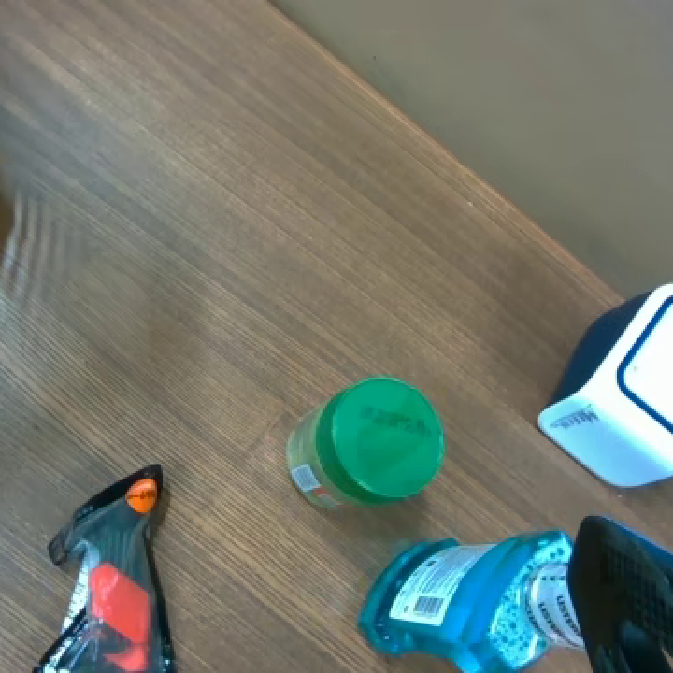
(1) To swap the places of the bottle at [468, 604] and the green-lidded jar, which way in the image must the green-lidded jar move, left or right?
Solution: right
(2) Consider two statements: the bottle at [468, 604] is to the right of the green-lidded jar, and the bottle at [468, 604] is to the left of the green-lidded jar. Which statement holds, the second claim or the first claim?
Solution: the first claim
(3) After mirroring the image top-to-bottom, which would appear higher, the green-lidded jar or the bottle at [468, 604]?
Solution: the bottle
